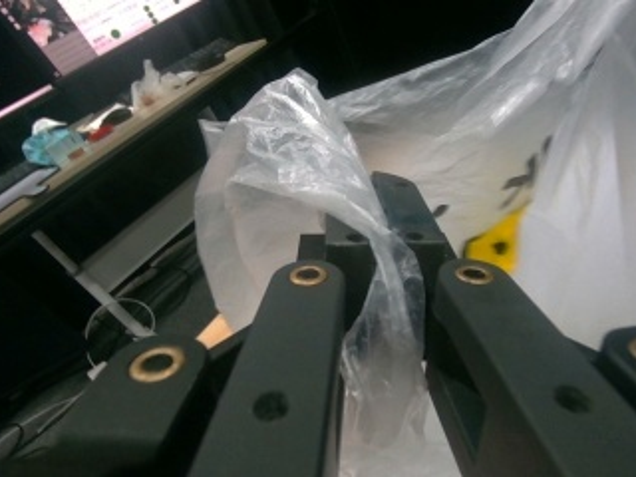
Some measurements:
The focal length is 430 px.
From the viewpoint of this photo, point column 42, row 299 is five feet away.
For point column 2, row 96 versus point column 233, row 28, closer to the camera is point column 2, row 96.
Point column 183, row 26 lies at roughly five feet from the camera.
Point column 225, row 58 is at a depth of five feet.
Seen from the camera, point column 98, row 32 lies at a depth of five feet.
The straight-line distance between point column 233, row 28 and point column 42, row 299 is four feet.
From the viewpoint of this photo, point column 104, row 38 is five feet away.
